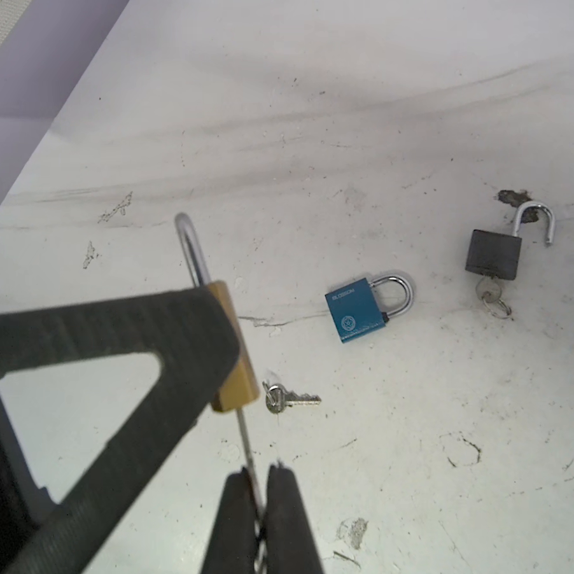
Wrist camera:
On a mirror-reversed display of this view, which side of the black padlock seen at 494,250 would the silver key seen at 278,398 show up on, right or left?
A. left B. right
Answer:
B. right
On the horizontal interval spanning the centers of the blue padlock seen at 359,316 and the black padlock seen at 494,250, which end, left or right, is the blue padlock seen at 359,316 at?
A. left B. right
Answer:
A. left
